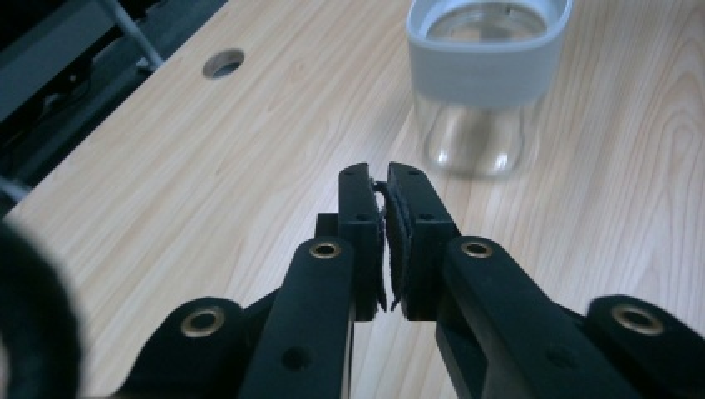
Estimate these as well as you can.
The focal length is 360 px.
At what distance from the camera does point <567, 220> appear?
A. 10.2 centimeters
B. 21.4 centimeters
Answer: B.
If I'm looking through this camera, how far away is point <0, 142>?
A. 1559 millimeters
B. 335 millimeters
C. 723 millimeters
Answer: A.
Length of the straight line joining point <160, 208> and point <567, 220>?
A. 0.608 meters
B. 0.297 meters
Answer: B.
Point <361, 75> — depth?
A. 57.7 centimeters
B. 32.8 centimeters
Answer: B.
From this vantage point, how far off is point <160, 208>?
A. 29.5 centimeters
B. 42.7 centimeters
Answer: A.
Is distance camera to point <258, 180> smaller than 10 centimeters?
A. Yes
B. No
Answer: B.
